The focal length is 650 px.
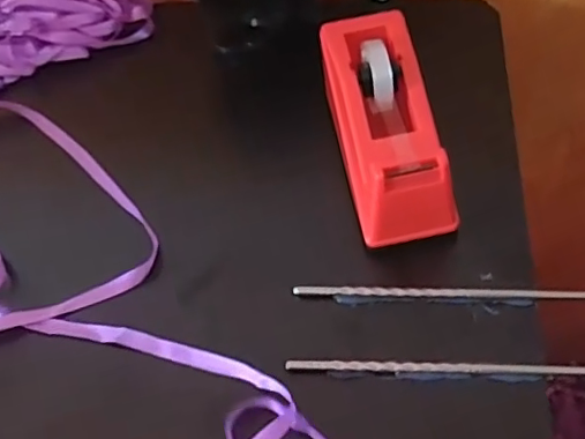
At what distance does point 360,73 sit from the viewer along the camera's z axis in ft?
1.361

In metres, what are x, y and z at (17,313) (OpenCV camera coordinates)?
(-0.166, 0.059, 0.415)

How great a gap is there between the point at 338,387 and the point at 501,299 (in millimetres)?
110

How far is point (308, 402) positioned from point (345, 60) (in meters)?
0.215

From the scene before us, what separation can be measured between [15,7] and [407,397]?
0.465 m

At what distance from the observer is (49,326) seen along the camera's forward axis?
0.410 meters

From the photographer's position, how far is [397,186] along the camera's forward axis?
0.368 m

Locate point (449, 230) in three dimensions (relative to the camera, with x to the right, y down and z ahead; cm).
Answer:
(10.0, 0.7, 39.7)

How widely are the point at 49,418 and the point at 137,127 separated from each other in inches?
11.09

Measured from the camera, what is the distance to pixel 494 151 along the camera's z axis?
19.41 inches

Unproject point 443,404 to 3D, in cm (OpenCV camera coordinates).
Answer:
(8.4, 10.2, 34.4)

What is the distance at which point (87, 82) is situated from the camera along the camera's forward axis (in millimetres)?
574

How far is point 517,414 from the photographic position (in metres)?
0.329

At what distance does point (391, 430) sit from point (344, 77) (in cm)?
21.8

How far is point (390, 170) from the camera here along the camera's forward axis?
0.362 metres

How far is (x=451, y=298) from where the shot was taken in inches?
14.86

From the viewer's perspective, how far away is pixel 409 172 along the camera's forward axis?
0.364m

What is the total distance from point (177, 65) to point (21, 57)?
0.123 metres
